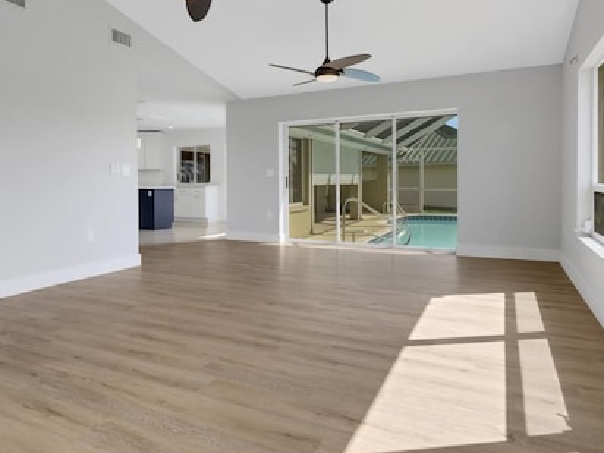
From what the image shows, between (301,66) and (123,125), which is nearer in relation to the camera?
(123,125)

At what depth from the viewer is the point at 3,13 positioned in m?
4.02

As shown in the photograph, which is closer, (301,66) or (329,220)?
(301,66)

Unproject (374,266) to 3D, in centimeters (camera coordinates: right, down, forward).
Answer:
(91, 49, 594)

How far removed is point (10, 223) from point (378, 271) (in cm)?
409

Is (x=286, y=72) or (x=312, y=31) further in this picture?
(x=286, y=72)

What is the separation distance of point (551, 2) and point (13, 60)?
556cm

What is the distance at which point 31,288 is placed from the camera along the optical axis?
4.46 metres

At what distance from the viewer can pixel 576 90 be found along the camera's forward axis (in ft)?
15.8

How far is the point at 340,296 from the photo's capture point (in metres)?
4.32

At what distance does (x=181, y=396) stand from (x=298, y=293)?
225cm

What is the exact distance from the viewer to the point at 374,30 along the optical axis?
5.47 meters

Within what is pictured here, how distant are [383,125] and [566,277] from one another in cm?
346

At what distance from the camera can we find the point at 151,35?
5.82 metres

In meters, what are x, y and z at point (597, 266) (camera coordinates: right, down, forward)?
(2.25, 0.29, 3.72)

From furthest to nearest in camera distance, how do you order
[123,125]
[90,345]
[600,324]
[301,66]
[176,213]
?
[176,213], [301,66], [123,125], [600,324], [90,345]

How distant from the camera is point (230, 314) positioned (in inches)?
146

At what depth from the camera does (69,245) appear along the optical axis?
492 cm

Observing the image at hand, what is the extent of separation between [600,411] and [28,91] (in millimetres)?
5190

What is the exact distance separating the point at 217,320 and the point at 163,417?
148cm

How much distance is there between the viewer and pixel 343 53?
6105 mm

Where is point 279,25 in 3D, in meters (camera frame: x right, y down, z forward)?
(-0.30, -2.51, 5.42)

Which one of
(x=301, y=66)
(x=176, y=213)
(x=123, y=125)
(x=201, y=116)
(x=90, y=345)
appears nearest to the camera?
(x=90, y=345)
